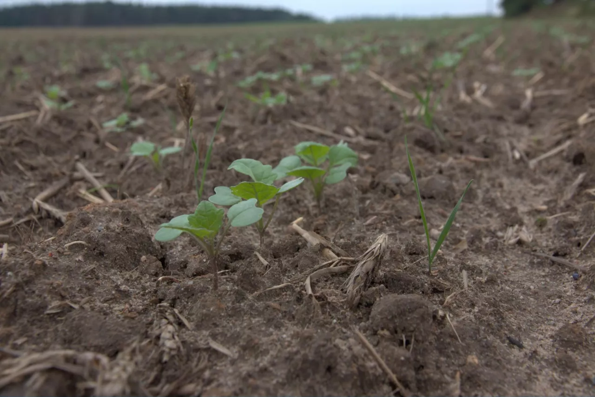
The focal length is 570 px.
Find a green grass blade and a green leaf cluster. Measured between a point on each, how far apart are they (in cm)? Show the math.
Green grass blade: at (420, 205), depth ≈ 32.8 cm
Green leaf cluster: at (254, 188), depth ≈ 33.8 cm
Offset across the image ≈ 9.7 cm
Depth offset = 33.8 − 32.8 = 1.0 cm
Total distance = √(offset across the image² + depth offset²) = √(9.7² + 1.0²) = 9.8 cm
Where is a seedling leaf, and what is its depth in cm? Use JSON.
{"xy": [448, 224], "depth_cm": 32.8}
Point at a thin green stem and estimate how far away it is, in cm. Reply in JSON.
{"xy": [208, 153], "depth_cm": 39.3}
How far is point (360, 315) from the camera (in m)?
0.314
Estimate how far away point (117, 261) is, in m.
0.345
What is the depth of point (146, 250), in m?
0.364
